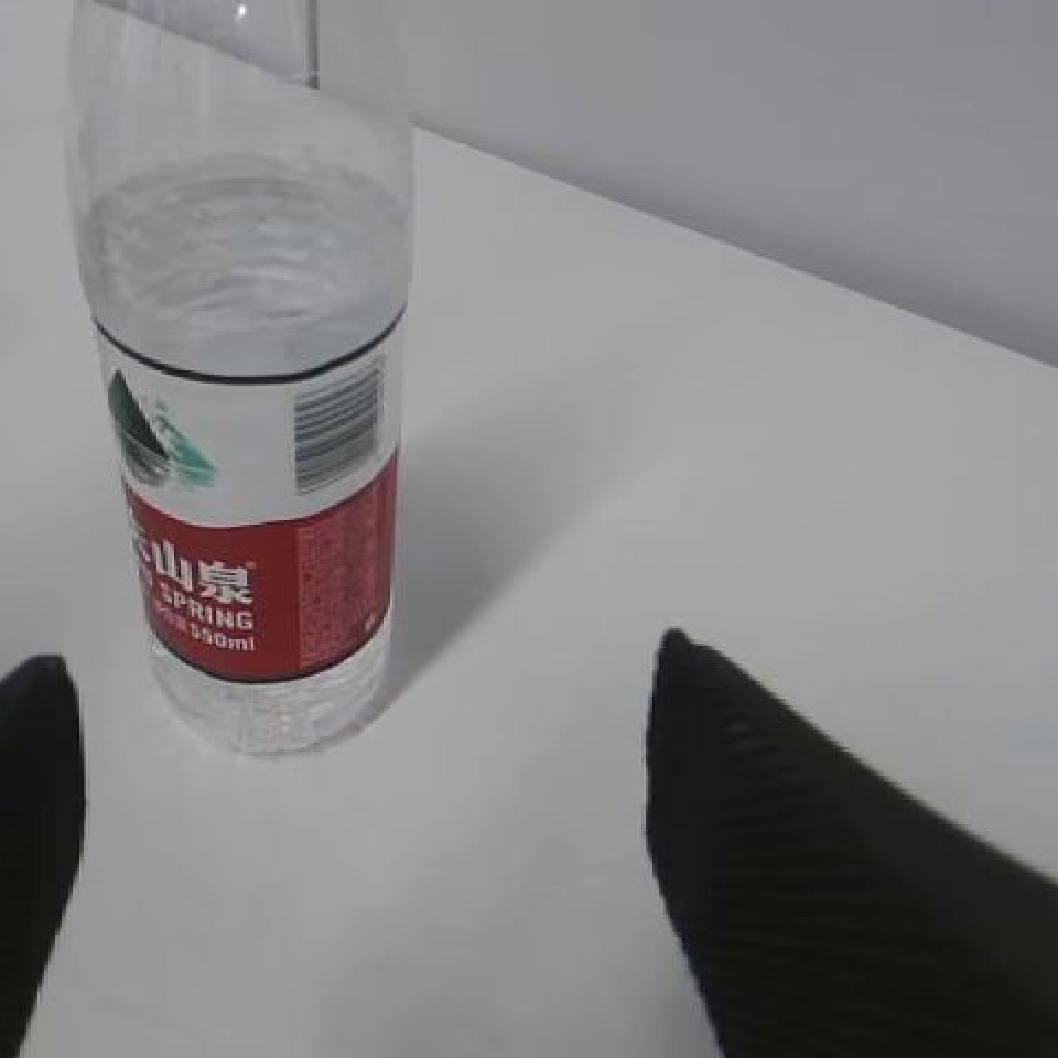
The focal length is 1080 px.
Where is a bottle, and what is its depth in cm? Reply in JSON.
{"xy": [243, 131], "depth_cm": 16.8}
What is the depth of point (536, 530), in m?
0.338
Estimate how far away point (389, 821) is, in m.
0.261
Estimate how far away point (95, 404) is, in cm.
37.8
